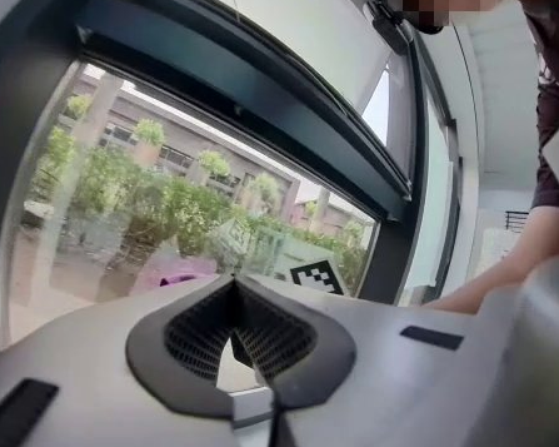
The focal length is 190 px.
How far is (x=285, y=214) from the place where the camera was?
40.7 cm

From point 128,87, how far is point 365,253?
74.6cm

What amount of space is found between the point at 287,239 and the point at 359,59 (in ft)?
2.67

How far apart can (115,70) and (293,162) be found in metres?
0.33

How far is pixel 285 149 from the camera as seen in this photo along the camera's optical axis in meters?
0.30

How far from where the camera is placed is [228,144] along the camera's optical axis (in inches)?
11.22

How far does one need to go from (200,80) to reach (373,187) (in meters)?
0.41

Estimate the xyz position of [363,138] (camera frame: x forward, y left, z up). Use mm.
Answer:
(331, -164, 152)

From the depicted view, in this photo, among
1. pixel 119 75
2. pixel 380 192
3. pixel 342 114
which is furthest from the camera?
pixel 380 192

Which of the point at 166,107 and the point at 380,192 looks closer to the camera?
the point at 166,107

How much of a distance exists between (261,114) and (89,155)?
258 millimetres

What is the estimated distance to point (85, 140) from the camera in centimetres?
15.9

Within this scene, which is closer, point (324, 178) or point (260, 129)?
point (260, 129)

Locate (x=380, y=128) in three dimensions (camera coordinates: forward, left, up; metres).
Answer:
(0.688, -0.427, 0.361)

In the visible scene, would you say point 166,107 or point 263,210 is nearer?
point 166,107

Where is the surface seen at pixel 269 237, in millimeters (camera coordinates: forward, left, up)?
(398, 20, -29)

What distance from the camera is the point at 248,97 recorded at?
19.5 cm

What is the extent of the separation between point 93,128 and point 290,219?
1.315 feet

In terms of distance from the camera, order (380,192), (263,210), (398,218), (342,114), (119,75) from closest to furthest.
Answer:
(119,75), (342,114), (263,210), (380,192), (398,218)

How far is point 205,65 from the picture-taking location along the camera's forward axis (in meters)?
0.15

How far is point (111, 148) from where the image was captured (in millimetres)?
187

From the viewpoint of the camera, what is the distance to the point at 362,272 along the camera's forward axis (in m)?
0.64

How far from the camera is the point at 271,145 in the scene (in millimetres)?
299
